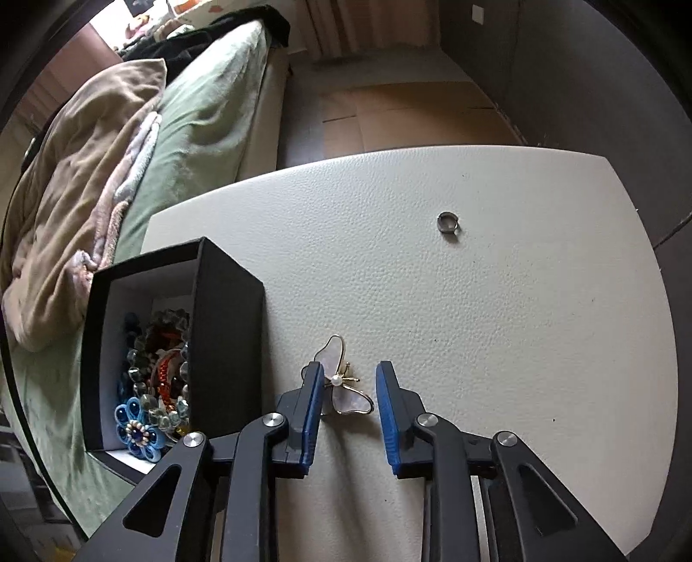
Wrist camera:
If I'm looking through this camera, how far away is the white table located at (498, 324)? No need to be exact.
~12 centimeters
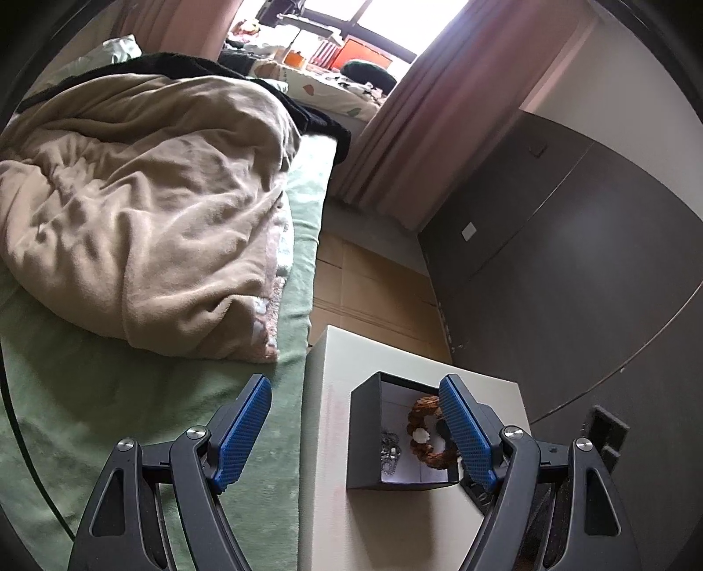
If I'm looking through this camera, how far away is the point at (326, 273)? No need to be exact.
~111 centimeters
